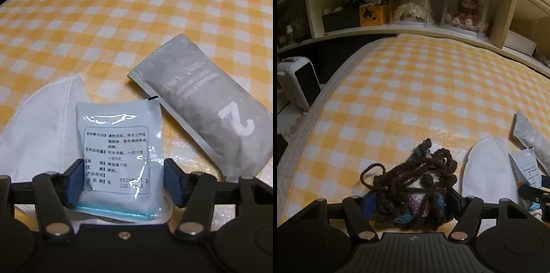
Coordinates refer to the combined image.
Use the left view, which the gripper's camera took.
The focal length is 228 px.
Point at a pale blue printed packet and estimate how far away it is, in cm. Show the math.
Pixel: (118, 139)
Endpoints: (83, 160), (163, 160)
Size in the image = 163 - 83 = 80 px
True size ≈ 4.9 cm
Depth = focal length * true size / size in the image = 228 * 4.9 / 80 = 14.0 cm
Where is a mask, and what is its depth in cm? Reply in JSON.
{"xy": [38, 127], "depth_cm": 18.6}
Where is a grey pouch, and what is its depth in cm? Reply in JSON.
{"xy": [209, 105], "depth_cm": 16.6}
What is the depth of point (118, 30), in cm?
25.9
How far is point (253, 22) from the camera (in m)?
0.244
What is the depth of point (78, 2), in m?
0.313
